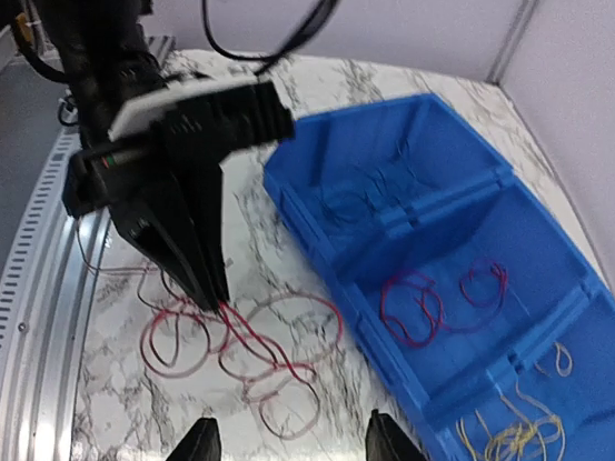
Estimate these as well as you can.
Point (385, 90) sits 65.2 centimetres from the camera.
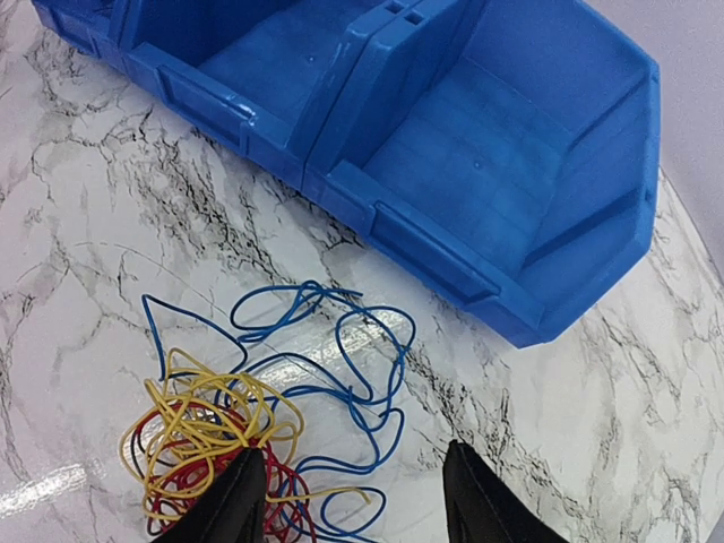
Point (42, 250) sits 19.3 centimetres from the camera.
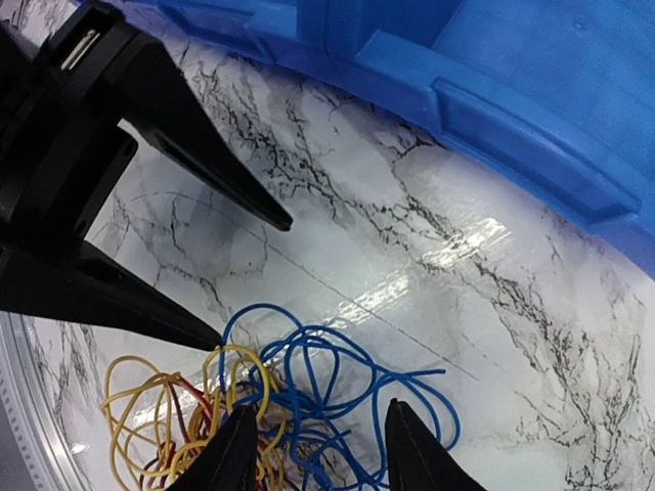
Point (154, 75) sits 8.7 centimetres from the camera.
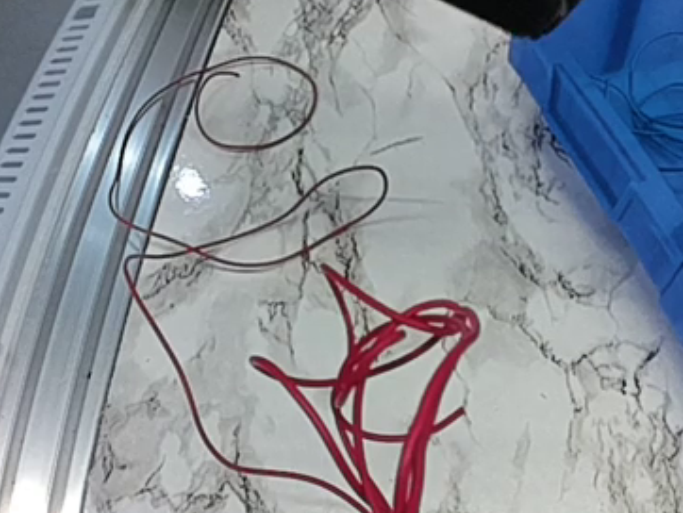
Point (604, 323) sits 27.9 centimetres from the camera.
